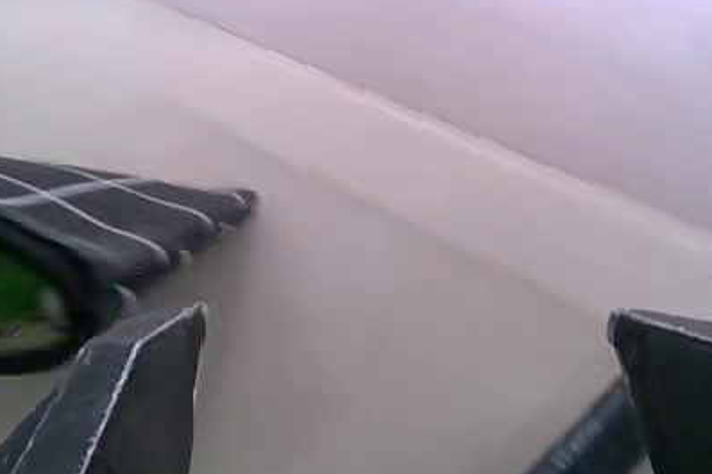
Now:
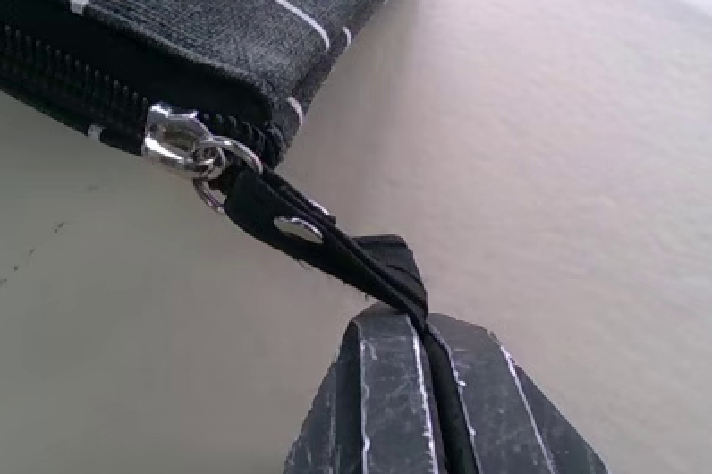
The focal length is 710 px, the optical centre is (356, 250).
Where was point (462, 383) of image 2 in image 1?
on the gripper
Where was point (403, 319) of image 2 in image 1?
on the gripper
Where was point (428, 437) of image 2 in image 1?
on the gripper
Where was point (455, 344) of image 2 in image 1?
on the gripper
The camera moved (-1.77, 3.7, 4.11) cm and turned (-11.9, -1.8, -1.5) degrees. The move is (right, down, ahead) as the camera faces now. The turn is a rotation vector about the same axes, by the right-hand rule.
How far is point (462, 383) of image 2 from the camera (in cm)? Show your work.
Same point in image 1: it moves with the camera, so can't triangulate
Estimated depth ≈ 7.1 cm
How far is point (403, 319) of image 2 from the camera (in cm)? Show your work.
Same point in image 1: it moves with the camera, so can't triangulate
Estimated depth ≈ 8.6 cm
